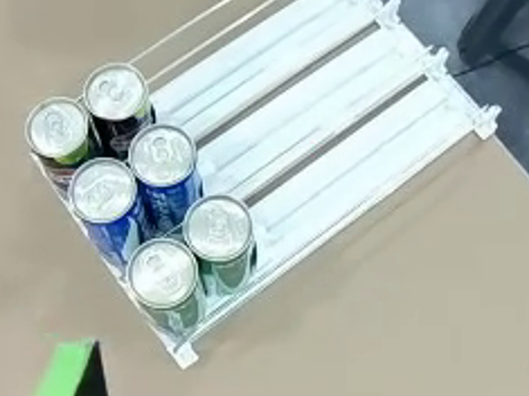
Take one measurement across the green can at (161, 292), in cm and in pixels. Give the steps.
True size ≈ 4.9 cm
Edges: (142, 309), (194, 265)
Apparent size = √((194 - 142)² + (309 - 265)²) = 68 px
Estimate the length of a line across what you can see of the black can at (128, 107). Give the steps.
True size ≈ 4.9 cm
Edges: (93, 121), (150, 99)
Apparent size = √((150 - 93)² + (121 - 99)²) = 61 px
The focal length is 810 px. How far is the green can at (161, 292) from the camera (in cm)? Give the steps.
Depth = focal length · true size / apparent size = 810 · 4.9 / 68 = 58.4 cm
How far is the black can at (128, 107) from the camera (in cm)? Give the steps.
Depth = focal length · true size / apparent size = 810 · 4.9 / 61 = 65.1 cm
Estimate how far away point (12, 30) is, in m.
0.797
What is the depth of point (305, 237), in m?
0.731
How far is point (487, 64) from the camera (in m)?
1.854
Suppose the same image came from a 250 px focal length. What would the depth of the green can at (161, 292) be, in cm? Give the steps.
Depth = focal length · true size / apparent size = 250 · 4.9 / 68 = 18.0 cm
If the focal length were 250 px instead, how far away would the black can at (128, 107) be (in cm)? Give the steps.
Depth = focal length · true size / apparent size = 250 · 4.9 / 61 = 20.1 cm
